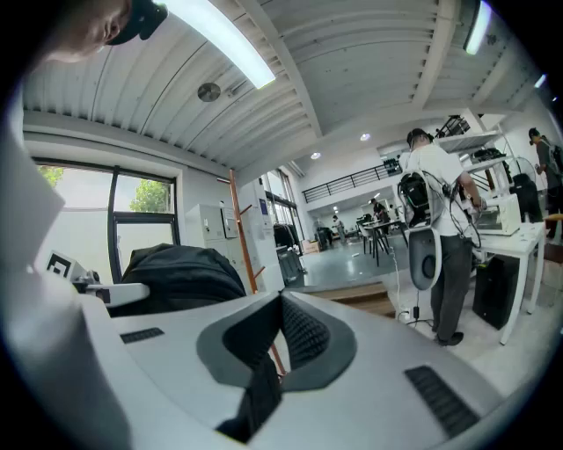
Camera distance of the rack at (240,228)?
approx. 0.74 metres
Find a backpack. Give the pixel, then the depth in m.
(180,272), 0.18 metres
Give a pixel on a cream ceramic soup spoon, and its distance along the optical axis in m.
I can't tell, because I don't see any cream ceramic soup spoon.
